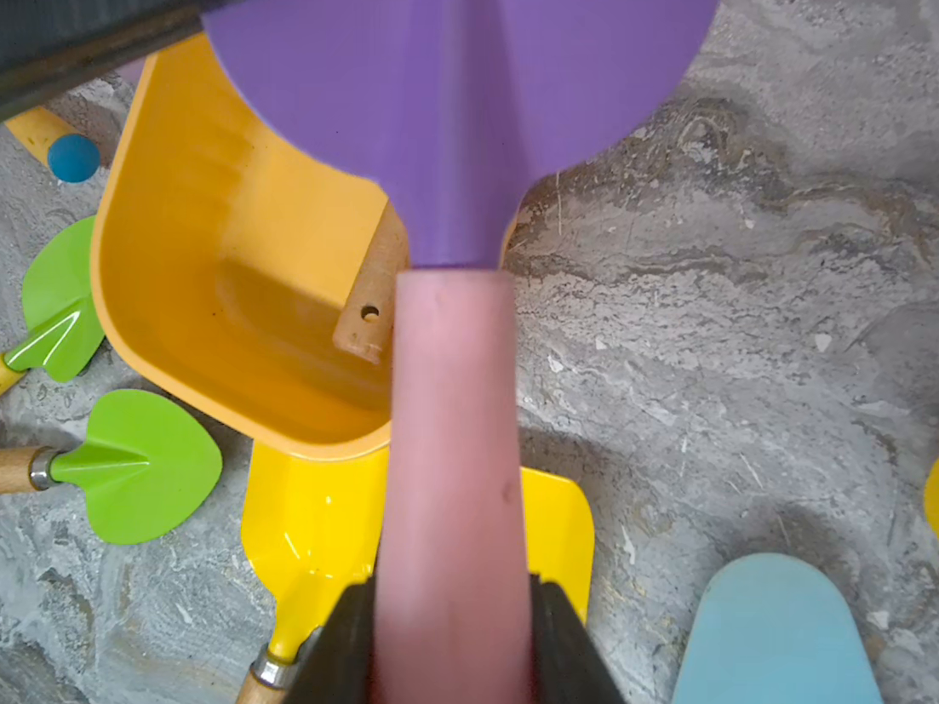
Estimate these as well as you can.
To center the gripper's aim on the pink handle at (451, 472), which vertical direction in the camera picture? Up.
